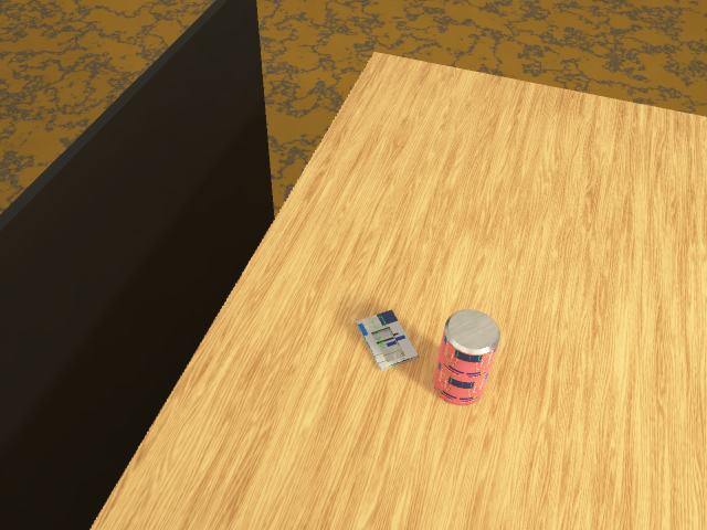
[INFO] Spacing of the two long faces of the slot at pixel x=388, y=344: 28 mm
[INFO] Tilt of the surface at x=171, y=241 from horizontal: 90°
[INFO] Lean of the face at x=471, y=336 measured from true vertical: 90°
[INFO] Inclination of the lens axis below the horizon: 48°
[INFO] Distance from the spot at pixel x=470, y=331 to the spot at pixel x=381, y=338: 170 mm
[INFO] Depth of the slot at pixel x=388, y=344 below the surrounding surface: 6 mm
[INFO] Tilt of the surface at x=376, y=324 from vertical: 89°
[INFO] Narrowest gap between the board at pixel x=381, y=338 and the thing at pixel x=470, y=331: 31 mm
